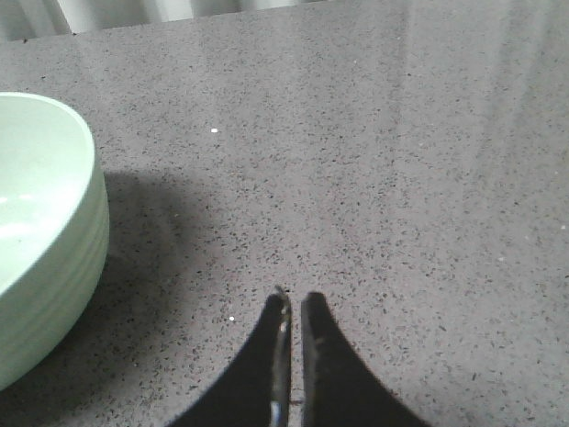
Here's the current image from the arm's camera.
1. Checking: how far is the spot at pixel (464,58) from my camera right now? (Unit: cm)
About 42.8 centimeters
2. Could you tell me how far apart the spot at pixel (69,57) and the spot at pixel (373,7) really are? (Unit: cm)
About 36.0 centimeters
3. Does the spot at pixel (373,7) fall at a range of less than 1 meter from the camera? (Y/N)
Y
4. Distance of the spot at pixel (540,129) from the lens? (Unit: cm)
About 34.6 centimeters
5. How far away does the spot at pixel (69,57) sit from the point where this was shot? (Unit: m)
About 0.522 meters
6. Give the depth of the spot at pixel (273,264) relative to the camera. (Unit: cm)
About 28.5 centimeters
